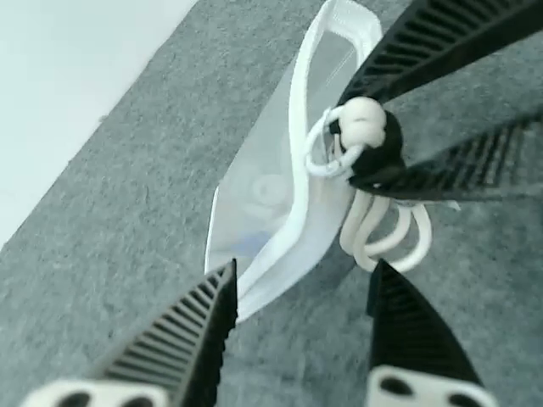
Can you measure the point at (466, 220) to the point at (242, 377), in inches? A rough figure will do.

I'd say 8 in.

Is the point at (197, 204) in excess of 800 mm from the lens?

nope

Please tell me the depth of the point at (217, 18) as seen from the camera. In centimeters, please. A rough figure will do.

Depth: 48 cm.

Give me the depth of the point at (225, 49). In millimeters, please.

It's 448 mm away.

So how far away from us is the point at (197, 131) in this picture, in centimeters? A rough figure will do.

The depth is 40 cm.

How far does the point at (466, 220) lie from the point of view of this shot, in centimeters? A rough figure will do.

The depth is 26 cm.

